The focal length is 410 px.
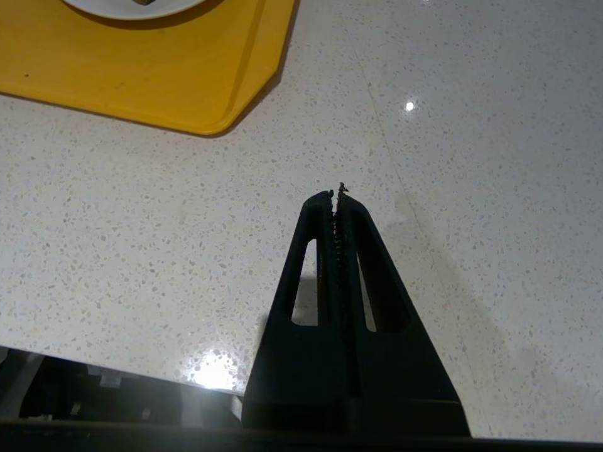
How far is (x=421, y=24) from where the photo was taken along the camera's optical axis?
389mm

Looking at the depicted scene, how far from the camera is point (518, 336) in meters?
0.33

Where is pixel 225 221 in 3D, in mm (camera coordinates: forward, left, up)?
(327, 62, 4)

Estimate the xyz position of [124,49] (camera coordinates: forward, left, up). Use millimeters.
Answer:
(355, 159, 157)

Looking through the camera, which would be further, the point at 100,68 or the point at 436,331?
the point at 100,68

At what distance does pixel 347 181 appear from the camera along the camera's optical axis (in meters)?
0.34

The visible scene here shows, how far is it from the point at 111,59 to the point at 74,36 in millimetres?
43

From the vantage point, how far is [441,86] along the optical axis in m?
0.38

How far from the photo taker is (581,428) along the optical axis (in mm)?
311

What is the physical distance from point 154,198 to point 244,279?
9.9 centimetres

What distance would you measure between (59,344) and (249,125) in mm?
228

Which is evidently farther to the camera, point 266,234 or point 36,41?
point 36,41

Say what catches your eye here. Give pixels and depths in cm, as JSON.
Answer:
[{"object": "tray", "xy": [141, 76], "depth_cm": 35.0}]

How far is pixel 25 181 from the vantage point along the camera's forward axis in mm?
322

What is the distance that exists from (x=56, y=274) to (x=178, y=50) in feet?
0.71

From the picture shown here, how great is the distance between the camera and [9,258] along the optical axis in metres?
0.31

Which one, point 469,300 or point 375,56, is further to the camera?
point 375,56

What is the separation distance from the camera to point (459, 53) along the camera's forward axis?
0.39 metres
